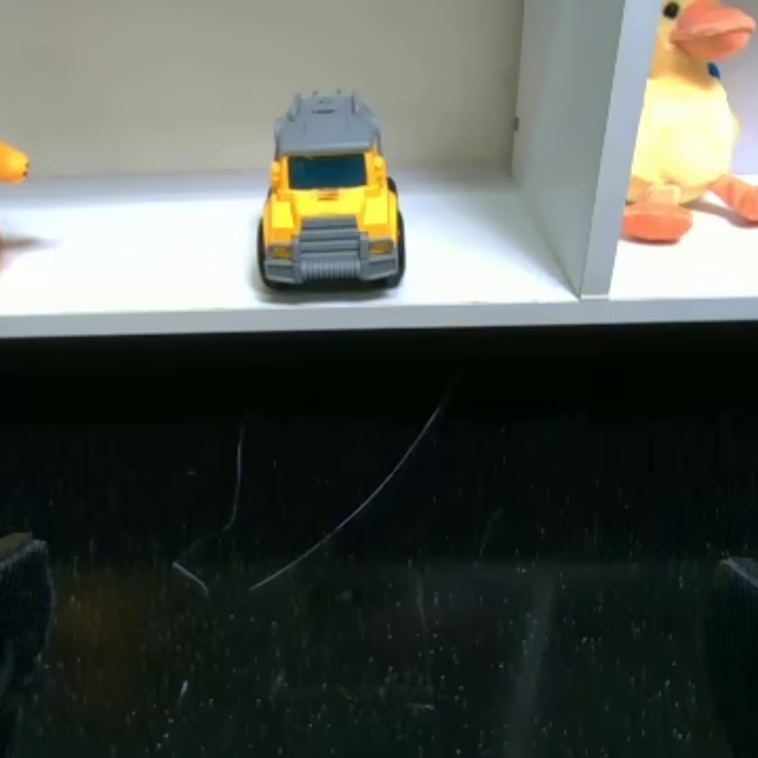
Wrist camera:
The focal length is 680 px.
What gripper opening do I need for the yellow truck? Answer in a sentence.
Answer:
That'd be about 5.3 cm.
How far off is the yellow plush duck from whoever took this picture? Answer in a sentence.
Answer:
The depth is 32.9 cm.
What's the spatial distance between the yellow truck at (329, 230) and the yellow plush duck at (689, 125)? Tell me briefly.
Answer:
Approximately 19.2 cm.
